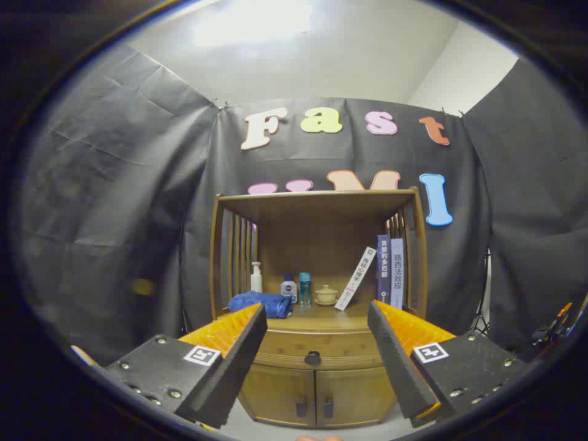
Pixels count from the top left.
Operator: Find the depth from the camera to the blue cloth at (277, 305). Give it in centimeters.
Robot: 50.2 centimetres
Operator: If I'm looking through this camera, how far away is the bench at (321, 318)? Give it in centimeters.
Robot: 49.0 centimetres
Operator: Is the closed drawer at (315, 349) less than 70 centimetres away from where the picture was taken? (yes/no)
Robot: Yes
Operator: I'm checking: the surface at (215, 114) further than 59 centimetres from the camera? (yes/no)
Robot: Yes
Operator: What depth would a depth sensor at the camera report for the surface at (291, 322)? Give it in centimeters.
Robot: 46.2 centimetres
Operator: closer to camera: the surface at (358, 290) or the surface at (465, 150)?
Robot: The surface at (358, 290)
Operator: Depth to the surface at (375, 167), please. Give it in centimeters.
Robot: 89.3 centimetres
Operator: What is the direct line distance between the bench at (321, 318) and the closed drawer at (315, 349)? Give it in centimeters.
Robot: 12.4 centimetres
